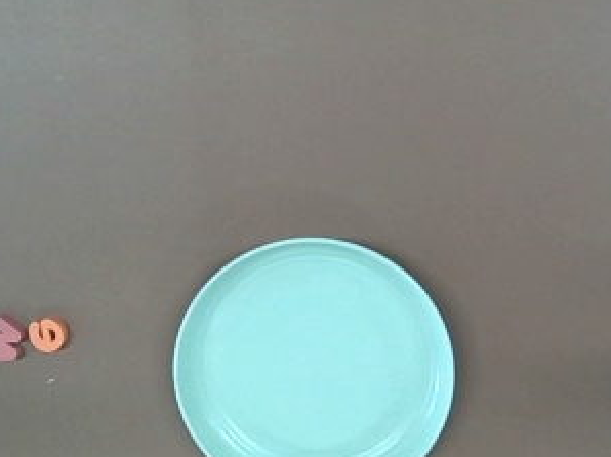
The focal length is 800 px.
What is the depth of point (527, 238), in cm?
56.0
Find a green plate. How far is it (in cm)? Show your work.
Position in the image: (316, 369)
Edges: (173, 371), (456, 371)
Apparent size = 456 - 173 = 283 px
Actual size ~ 20.1 cm
Distance = focal length * actual size / apparent size = 800 * 20.1 / 283 = 56.8 cm
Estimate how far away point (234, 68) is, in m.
0.55
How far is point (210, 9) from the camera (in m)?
0.54
